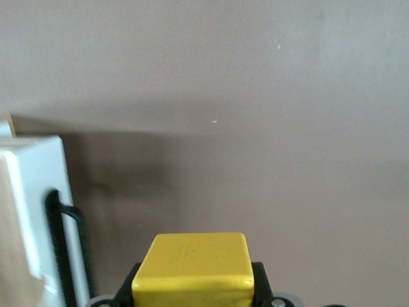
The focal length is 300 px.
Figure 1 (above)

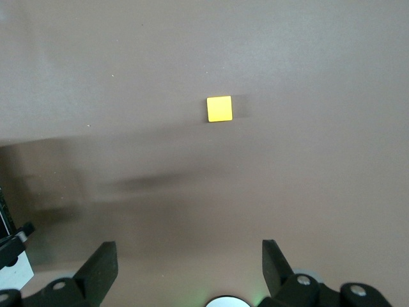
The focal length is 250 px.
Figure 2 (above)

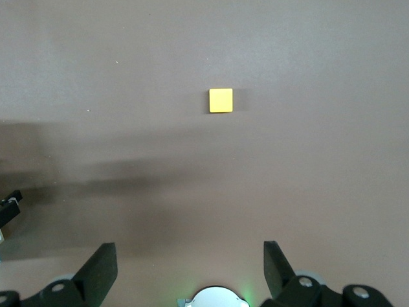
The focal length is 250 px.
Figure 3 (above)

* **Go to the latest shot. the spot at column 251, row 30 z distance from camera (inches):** 21.4
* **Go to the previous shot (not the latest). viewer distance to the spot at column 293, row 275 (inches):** 4.4
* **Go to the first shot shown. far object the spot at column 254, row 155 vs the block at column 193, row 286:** spot at column 254, row 155
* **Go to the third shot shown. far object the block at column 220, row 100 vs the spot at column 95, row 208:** spot at column 95, row 208
